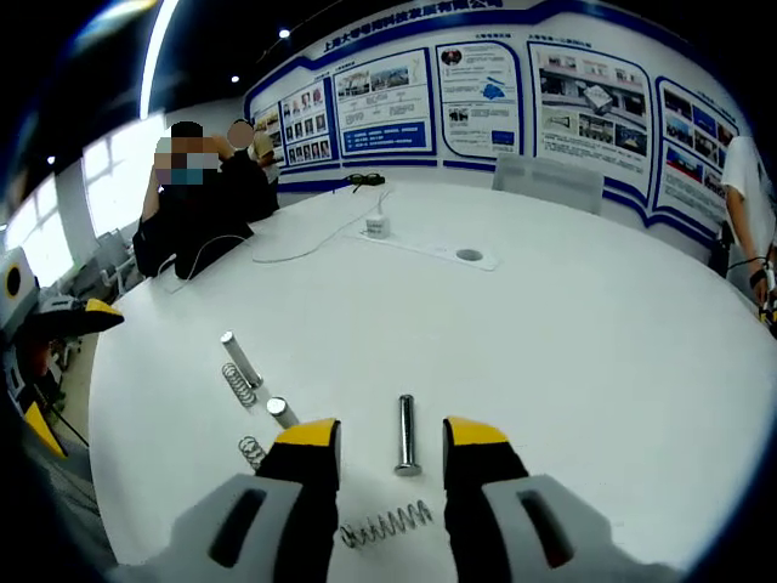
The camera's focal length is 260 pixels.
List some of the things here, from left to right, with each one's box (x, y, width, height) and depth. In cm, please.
- metal coil spring: [221, 362, 36, 46]; 18.8 cm
- silver metal pin: [221, 332, 42, 57]; 16.6 cm
- metal coil spring: [238, 436, 28, 34]; 14.6 cm
- silver metal pin: [266, 397, 33, 32]; 11.8 cm
- black glasses: [346, 172, 39, 21]; 92.8 cm
- silver metal pin: [395, 395, 27, 82]; 12.7 cm
- gray chair: [492, 154, 111, 61]; 64.7 cm

